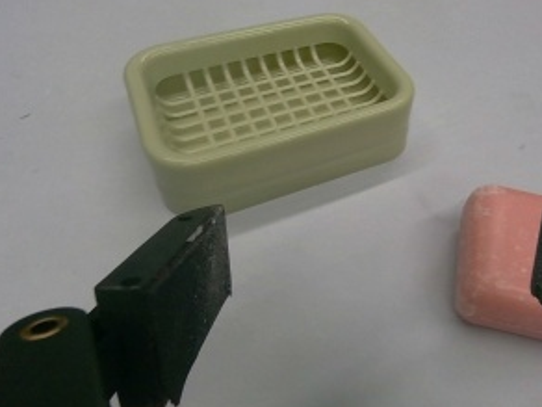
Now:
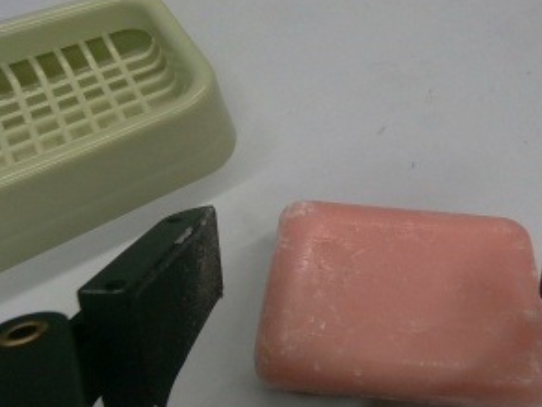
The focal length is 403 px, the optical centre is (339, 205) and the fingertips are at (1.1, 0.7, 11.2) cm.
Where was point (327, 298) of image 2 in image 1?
[524, 253]
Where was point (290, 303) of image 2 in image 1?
[496, 252]
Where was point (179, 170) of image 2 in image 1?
[371, 154]
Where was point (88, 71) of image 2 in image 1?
[299, 71]
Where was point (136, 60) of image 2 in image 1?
[334, 66]
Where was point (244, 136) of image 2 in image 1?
[411, 137]
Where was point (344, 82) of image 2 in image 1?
[489, 106]
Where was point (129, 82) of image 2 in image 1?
[332, 83]
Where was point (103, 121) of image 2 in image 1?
[317, 110]
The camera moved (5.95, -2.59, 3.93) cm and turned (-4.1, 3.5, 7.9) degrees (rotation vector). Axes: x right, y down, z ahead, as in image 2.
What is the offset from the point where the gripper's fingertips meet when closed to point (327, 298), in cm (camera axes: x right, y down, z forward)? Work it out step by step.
In image 1: (524, 253)
Lens distortion: small
Corrected for the turn = (524, 253) rotated by (4.1, -3.5, -7.9) degrees = (497, 200)
Parallax in x = 497 - 327 = 170 px
Pixels from centre = 497 - 339 = 158 px
Depth = (focal length × move right - pixels from centre × move ahead) / parallax = (403 × 5.95 - 158 × 3.93) / 170 = (2397.85 - 620.94) / 170 = 1776.91 / 170 = 10.5 cm
Right of the camera = (x - centre x) × depth / focal length = (327 - 339) × 10.5 / 403 = -0.3 cm
Down from the camera = (y - centre y) × depth / focal length = (298 - 205) × 10.5 / 403 = 2.4 cm
Offset = (right, down, depth) - fingertips = (-0.3, 2.4, 10.5) - (1.1, 0.7, 11.2) = (-1.4, 1.7, -0.7) cm
Between the fingers? maybe
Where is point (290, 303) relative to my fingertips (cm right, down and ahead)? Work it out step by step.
In image 1: (496, 252)
Lens distortion: small
Corrected for the turn = (496, 252) rotated by (4.1, -3.5, -7.9) degrees = (471, 203)
Parallax in x = 471 - 290 = 181 px
Pixels from centre = 471 - 339 = 132 px
Depth = (focal length × move right - pixels from centre × move ahead) / parallax = (403 × 5.95 - 132 × 3.93) / 181 = (2397.85 - 518.76) / 181 = 1879.09 / 181 = 10.4 cm
Right of the camera = (x - centre x) × depth / focal length = (290 - 339) × 10.4 / 403 = -1.3 cm
Down from the camera = (y - centre y) × depth / focal length = (303 - 205) × 10.4 / 403 = 2.5 cm
Offset = (right, down, depth) - fingertips = (-1.3, 2.5, 10.4) - (1.1, 0.7, 11.2) = (-2.4, 1.8, -0.8) cm
Between the fingers? maybe
